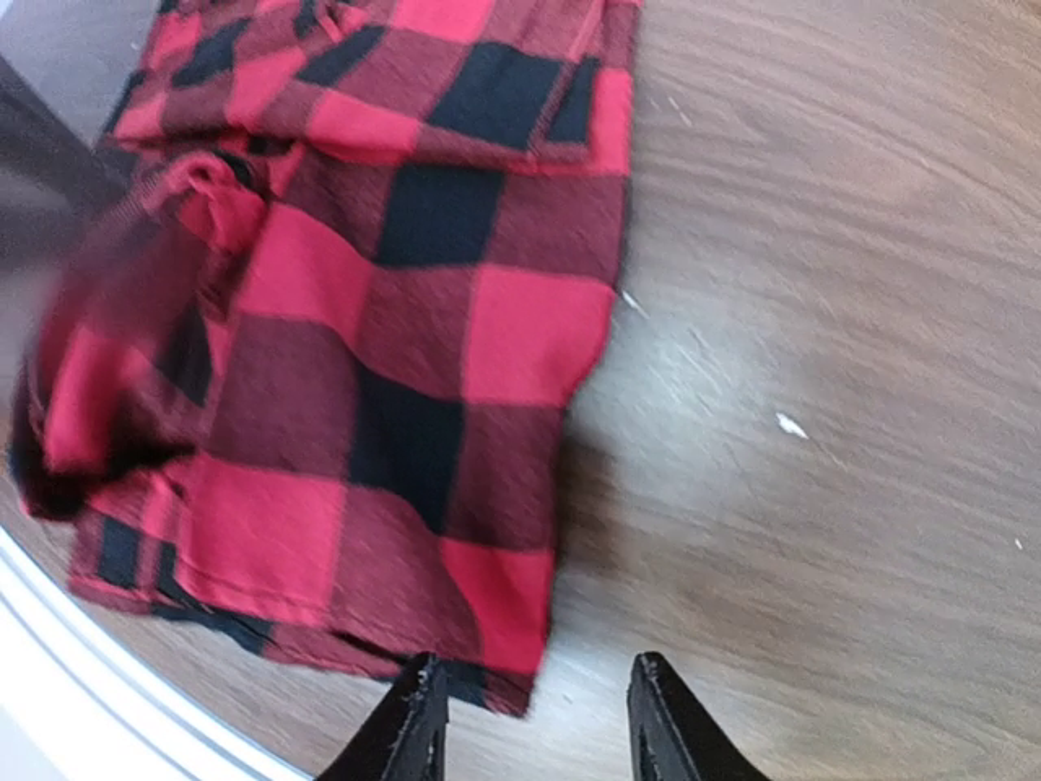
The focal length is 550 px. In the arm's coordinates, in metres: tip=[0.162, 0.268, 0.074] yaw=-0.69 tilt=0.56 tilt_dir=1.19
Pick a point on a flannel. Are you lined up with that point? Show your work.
Flannel: pixel (309, 358)
Spot straight below the gripper: (577, 596)
Offset right in the picture ≈ -0.060 m
Offset up in the picture ≈ 0.067 m
Picture right, in the arm's axes = (cos(yaw), sin(yaw)) = (cos(-0.69), sin(-0.69)) = (0.771, -0.637)
Picture up, in the arm's axes = (-sin(yaw), cos(yaw)) = (0.637, 0.771)
Move = offset right × picture right + offset up × picture up = -0.060 × (0.771, -0.637) + 0.067 × (0.637, 0.771) = (-0.004, 0.090) m
Target = tip + move = (0.162, 0.268) + (-0.004, 0.090) = (0.158, 0.358) m
Length of the move = √((-0.004)² + 0.090²) = 0.090 m
Lined up (within 0.02 m)? 0.090 ≥ 0.02, so no
